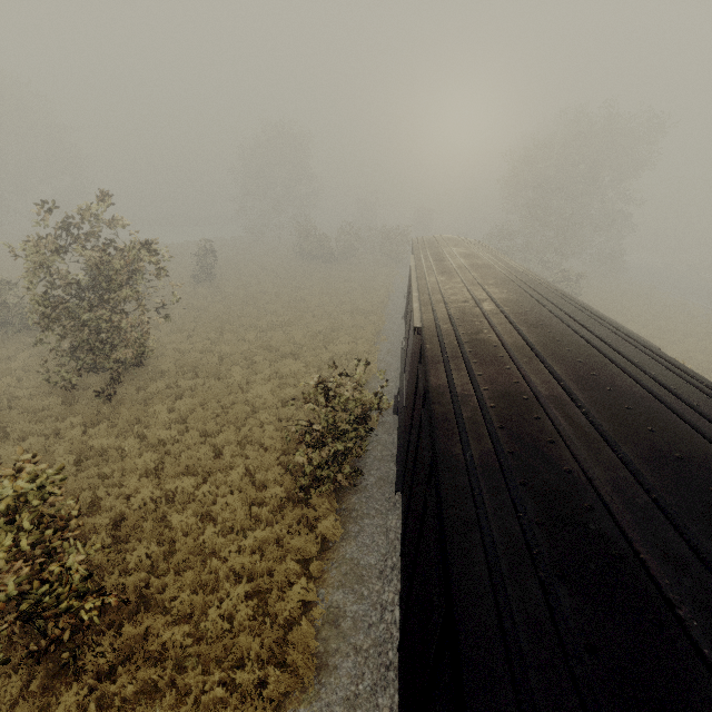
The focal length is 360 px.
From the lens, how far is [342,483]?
8.75m

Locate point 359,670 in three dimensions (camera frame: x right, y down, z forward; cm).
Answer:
(6, 496, 562)

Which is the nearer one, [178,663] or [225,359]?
[178,663]

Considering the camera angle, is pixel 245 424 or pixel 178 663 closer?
pixel 178 663

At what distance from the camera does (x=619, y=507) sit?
2.22 metres

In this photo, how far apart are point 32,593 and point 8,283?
17.7m

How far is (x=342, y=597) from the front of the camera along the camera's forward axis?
21.8 feet

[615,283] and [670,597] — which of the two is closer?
[670,597]

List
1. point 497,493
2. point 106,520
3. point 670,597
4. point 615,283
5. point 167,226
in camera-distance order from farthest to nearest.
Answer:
1. point 167,226
2. point 615,283
3. point 106,520
4. point 497,493
5. point 670,597

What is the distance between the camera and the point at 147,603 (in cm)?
687

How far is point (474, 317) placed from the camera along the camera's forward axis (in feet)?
18.8

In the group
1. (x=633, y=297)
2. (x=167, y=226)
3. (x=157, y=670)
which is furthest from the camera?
(x=167, y=226)

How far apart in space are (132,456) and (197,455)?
66.9 inches

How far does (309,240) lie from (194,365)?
25929 mm

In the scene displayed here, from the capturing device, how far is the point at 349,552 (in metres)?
7.47

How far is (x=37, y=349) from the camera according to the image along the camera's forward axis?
15953mm

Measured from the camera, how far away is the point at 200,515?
344 inches

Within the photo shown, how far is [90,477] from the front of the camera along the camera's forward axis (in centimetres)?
958
